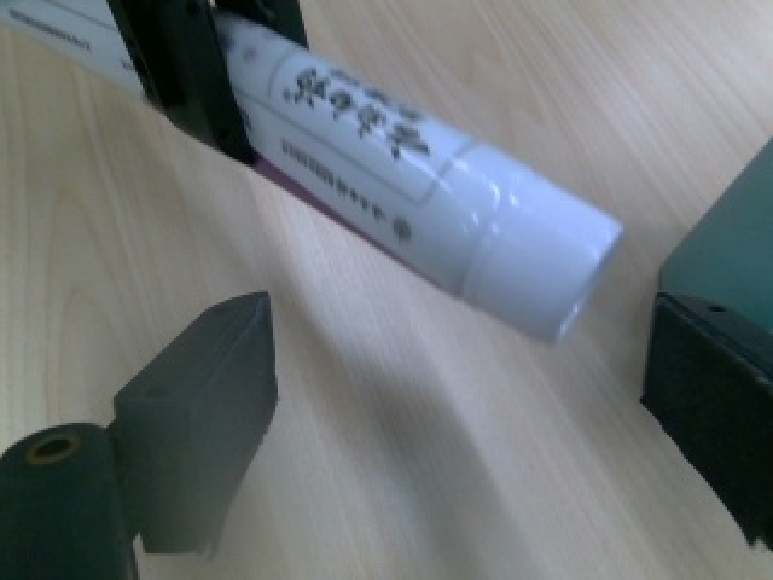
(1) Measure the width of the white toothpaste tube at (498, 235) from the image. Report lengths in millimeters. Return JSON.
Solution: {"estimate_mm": 27}
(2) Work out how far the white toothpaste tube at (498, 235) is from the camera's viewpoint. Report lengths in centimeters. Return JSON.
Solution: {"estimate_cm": 9.3}
